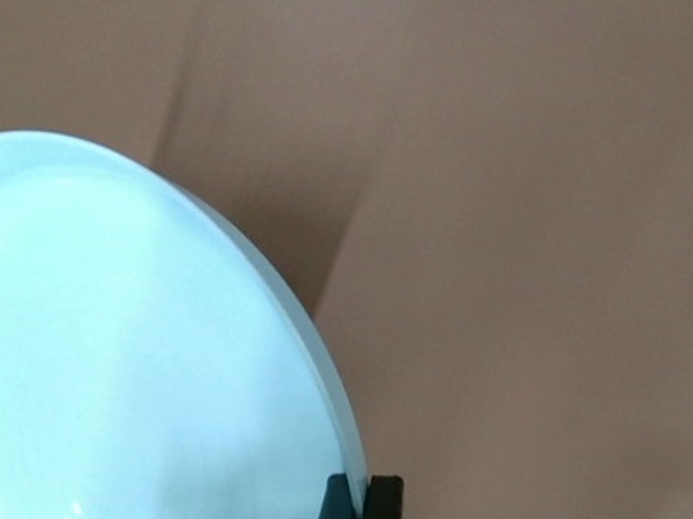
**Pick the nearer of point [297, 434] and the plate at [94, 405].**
Point [297, 434]

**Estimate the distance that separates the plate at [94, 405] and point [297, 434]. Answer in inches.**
2.5 in

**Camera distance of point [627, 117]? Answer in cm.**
53.7 cm

